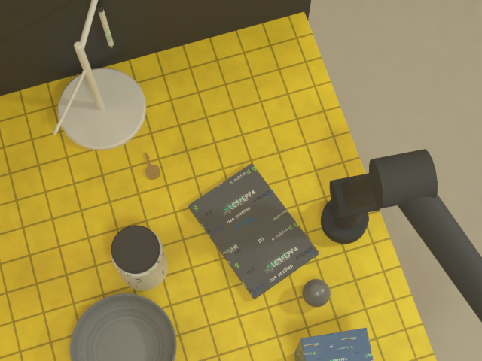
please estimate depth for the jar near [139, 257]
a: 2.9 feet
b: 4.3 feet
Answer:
b
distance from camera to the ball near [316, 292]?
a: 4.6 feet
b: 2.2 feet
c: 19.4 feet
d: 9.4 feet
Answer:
a
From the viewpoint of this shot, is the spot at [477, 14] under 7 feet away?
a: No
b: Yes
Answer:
a
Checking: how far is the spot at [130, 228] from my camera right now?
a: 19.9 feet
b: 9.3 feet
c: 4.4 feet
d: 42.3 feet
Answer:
c
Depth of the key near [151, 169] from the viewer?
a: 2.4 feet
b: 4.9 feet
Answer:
b
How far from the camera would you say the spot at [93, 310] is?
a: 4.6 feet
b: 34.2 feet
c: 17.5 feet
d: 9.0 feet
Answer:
a
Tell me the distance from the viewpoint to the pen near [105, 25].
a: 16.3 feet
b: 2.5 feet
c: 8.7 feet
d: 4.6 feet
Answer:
d
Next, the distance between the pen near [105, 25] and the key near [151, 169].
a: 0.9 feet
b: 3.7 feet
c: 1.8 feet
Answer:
a
